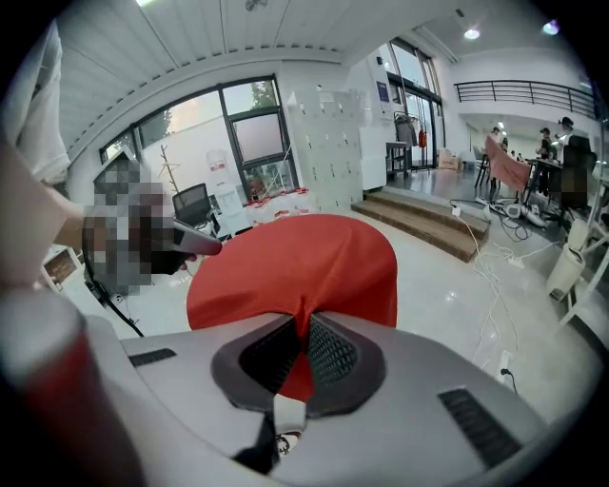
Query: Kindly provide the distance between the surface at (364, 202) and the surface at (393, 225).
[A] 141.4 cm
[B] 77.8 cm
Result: [B] 77.8 cm
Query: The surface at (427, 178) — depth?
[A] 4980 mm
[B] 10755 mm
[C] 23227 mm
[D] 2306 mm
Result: [D] 2306 mm
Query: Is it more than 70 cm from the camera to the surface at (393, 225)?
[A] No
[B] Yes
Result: [B] Yes
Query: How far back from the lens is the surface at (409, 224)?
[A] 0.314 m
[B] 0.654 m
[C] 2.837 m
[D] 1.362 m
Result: [D] 1.362 m
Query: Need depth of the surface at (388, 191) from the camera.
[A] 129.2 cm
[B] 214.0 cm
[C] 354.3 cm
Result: [B] 214.0 cm
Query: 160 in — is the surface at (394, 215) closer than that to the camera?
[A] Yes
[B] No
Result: [A] Yes
